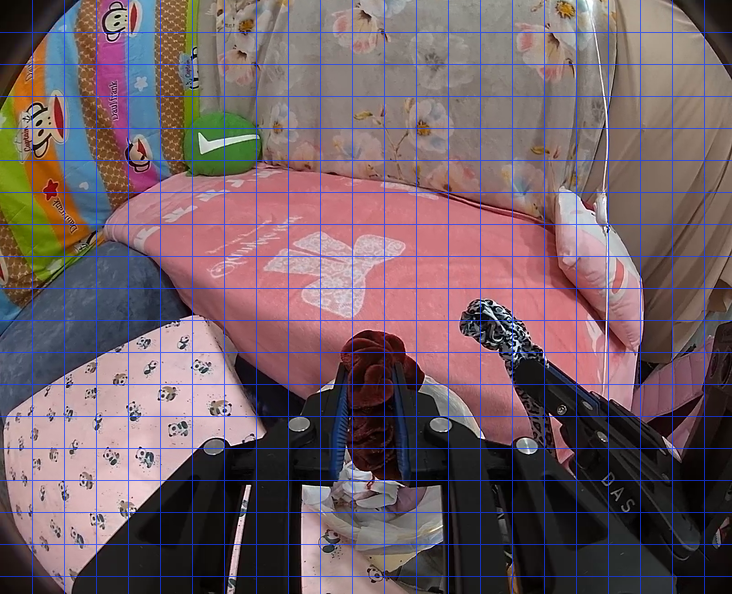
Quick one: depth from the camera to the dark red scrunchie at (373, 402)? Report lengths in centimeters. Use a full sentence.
The dark red scrunchie at (373, 402) has a depth from the camera of 9.9 cm.
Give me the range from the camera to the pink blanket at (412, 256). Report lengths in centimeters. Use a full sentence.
Seen from the camera, the pink blanket at (412, 256) lies at a depth of 58.2 cm.
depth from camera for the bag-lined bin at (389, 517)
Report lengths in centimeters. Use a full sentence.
The distance between the lens and the bag-lined bin at (389, 517) is 37.5 cm.
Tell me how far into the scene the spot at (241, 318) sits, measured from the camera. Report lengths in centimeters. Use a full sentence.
The spot at (241, 318) appears at a camera distance of 48.7 cm.
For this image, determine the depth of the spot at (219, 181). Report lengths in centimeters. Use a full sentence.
The distance from the camera to the spot at (219, 181) is 85.6 cm.
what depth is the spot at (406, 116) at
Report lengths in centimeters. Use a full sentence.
The distance between the lens and the spot at (406, 116) is 73.2 cm.
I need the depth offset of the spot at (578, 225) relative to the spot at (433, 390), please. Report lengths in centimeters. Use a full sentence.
The offset in depth of the spot at (578, 225) relative to the spot at (433, 390) is 13.2 cm.
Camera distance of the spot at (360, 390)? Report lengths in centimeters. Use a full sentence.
From the lens, the spot at (360, 390) is about 10.1 cm away.
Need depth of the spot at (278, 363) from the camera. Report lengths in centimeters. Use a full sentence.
The depth of the spot at (278, 363) is 51.2 cm.
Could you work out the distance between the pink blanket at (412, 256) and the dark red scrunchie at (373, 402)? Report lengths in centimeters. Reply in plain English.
Straight-line distance, the pink blanket at (412, 256) to the dark red scrunchie at (373, 402): 50.7 cm.
